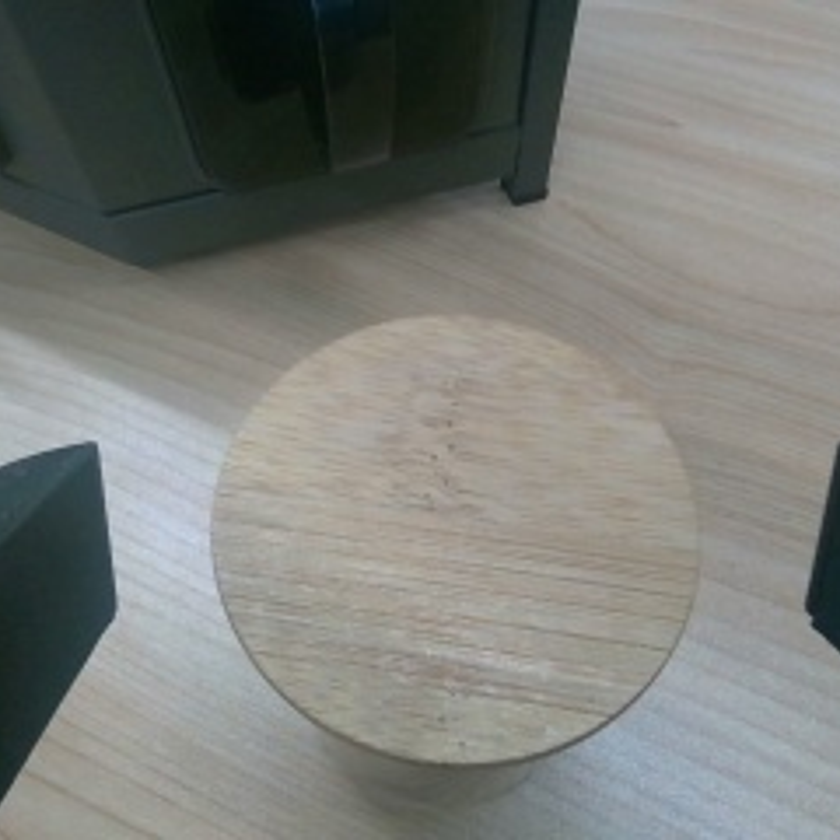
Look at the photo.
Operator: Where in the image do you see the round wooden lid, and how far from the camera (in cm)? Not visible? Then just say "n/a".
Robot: (456,533), 10 cm
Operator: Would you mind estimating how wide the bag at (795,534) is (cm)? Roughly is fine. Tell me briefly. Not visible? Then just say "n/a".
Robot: n/a
